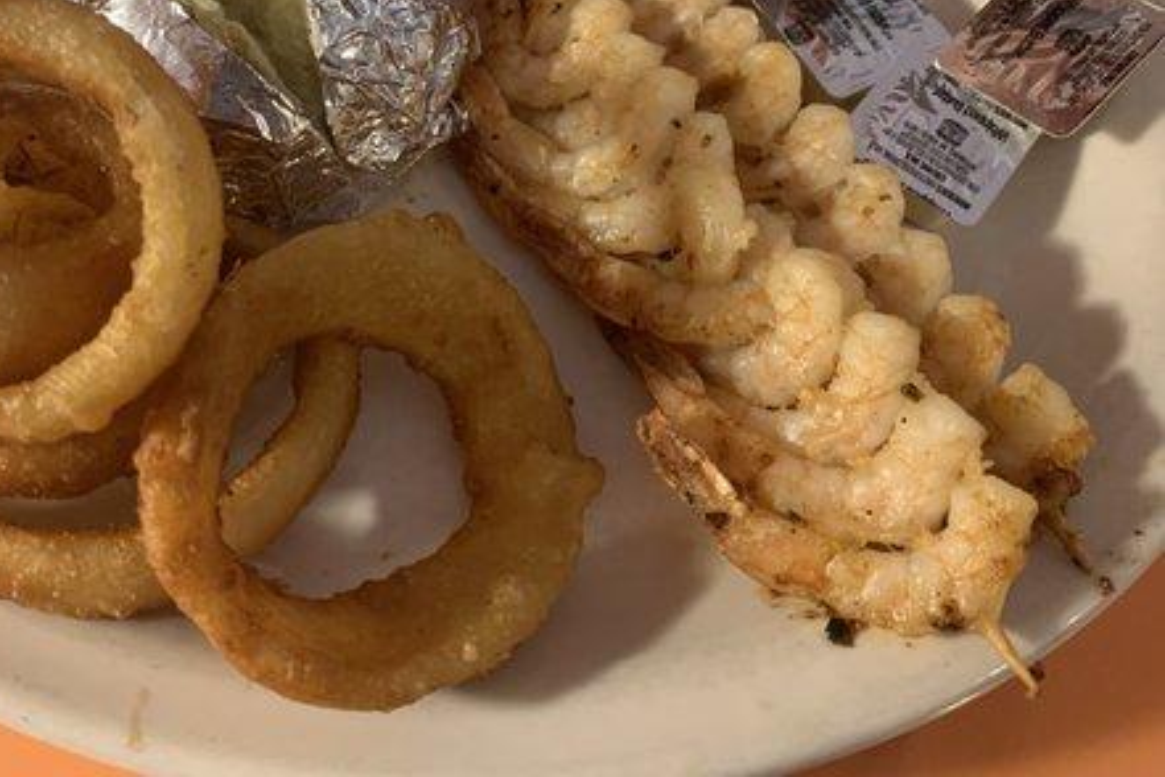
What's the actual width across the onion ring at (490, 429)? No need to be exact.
4 in
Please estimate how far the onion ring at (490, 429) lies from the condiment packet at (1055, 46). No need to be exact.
6 in
